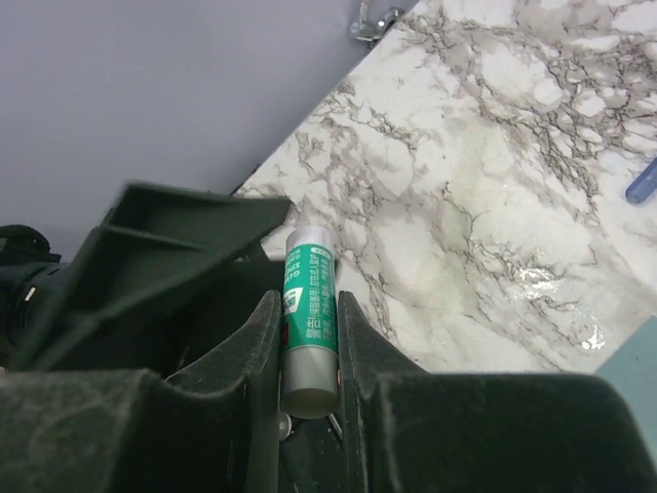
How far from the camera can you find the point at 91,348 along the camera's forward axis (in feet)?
0.483

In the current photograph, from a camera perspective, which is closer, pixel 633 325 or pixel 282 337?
pixel 282 337

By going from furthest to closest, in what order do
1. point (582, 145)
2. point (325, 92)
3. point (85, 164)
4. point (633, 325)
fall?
point (325, 92) → point (85, 164) → point (582, 145) → point (633, 325)

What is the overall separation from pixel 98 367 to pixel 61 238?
20.62 inches

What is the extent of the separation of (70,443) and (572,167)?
1.368 feet

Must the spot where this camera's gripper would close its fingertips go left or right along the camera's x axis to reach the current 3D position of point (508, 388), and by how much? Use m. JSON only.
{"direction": "right", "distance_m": 0.020}

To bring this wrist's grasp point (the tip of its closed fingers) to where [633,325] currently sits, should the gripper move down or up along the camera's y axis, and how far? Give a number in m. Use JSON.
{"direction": "down", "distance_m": 0.037}

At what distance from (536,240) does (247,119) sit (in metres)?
0.428

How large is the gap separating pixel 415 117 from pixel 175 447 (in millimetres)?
484

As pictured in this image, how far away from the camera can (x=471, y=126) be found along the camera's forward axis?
0.431 meters

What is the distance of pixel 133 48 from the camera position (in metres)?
0.465

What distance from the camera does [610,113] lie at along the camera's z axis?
359 millimetres

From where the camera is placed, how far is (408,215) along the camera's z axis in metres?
0.436

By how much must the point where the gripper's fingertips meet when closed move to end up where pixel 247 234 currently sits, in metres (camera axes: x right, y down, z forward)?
(-0.026, -0.025, 0.003)

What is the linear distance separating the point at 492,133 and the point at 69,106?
485 millimetres

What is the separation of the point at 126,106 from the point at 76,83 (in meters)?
0.057

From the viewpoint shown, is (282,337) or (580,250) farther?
(580,250)

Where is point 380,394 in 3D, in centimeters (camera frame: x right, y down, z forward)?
(0.4, 1.2, 3.3)

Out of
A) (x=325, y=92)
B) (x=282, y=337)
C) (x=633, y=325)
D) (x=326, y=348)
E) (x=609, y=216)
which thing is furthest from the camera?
(x=325, y=92)

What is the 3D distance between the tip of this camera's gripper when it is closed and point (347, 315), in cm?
3.7

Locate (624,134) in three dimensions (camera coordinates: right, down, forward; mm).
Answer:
(256, -101, 347)

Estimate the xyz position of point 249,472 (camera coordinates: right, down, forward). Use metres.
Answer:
(-0.014, 0.038, 0.068)

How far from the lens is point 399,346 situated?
1.281 ft

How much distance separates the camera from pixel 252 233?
0.499 ft

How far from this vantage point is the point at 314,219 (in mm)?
507

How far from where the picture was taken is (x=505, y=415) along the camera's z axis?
0.031m

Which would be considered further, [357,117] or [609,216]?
[357,117]
